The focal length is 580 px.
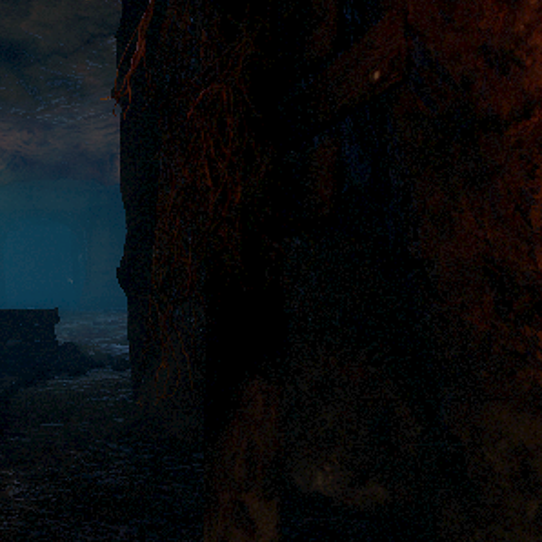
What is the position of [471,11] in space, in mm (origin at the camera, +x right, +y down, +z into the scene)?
(484, -628, 1747)

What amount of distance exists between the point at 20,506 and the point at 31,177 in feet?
63.4

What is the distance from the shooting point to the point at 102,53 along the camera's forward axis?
9.88 meters

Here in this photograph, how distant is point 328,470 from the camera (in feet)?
9.75

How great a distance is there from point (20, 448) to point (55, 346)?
3.66 meters

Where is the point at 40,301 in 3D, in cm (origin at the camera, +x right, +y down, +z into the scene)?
(-1403, 193, 3364)

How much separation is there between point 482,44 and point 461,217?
1.48 feet

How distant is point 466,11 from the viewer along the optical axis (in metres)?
1.80

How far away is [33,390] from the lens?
5.39 metres

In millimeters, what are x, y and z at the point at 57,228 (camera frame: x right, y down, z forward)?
(-13098, -2371, 34588)

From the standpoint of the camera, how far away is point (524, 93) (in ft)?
5.11

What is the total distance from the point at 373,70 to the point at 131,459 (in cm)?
284

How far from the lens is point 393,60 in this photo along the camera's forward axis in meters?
1.54

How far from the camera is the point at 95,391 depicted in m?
5.39

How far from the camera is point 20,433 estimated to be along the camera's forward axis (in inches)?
162

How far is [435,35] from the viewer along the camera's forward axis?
1880mm
